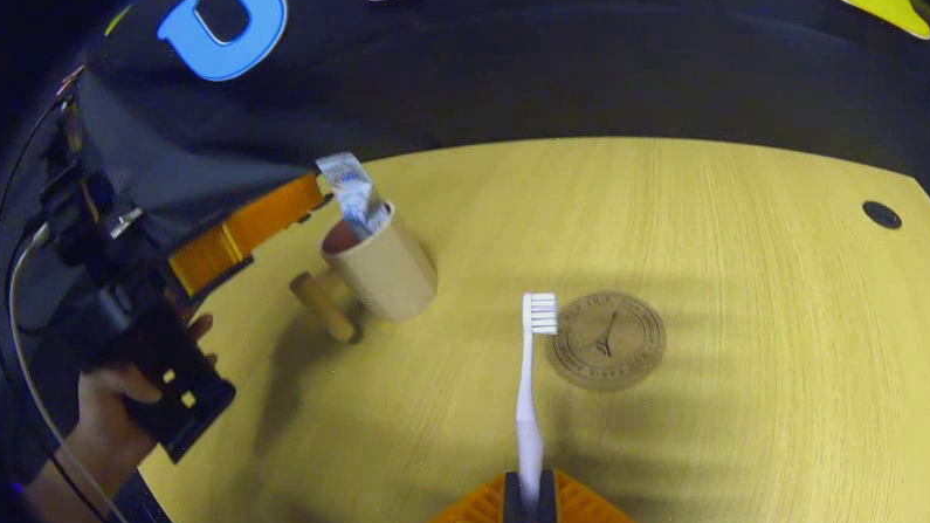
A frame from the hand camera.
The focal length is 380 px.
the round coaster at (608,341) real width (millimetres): 89
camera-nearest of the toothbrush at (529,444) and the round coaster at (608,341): toothbrush
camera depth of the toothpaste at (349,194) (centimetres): 26.5
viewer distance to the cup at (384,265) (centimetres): 30.5
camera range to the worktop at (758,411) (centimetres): 21.3
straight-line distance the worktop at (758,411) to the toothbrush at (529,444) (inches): 7.0
